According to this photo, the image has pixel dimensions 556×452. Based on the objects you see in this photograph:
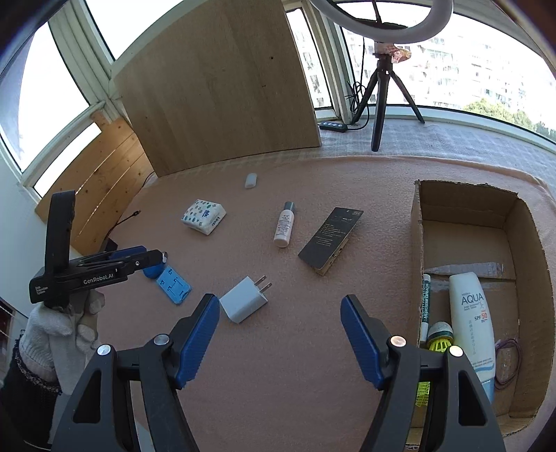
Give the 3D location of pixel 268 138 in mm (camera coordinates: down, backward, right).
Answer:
(-224, -429, -23)

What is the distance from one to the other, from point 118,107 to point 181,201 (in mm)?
520

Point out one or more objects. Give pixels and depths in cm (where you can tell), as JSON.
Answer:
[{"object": "cardboard box", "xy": [532, 243]}, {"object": "AQUA sunscreen tube", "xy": [471, 320]}, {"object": "shuttlecock", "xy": [440, 339], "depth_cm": 13.4}]

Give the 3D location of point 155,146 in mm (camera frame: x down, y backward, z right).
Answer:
(-290, -534, -379)

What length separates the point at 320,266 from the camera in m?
0.23

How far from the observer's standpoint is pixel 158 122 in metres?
0.47

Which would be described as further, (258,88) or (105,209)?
(105,209)

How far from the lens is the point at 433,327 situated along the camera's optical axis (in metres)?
0.15

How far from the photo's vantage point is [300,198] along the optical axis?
1.087 ft

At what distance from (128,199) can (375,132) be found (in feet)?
2.47

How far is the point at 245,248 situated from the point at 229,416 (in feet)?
0.75

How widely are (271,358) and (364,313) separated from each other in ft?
0.51

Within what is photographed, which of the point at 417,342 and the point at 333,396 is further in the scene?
the point at 333,396

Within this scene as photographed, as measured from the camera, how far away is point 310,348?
0.654ft

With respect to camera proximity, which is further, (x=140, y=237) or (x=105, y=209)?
(x=105, y=209)

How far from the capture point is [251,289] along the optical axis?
239mm

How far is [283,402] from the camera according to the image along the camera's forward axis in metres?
0.17

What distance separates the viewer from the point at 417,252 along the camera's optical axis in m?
0.17
